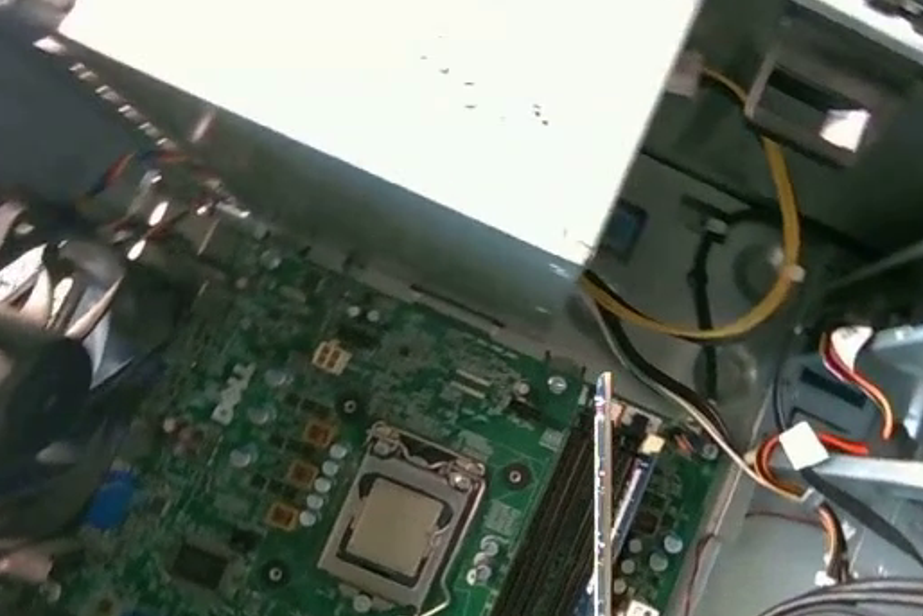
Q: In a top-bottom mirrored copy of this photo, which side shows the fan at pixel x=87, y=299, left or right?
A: Left.
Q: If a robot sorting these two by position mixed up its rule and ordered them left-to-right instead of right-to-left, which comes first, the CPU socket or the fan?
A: The fan.
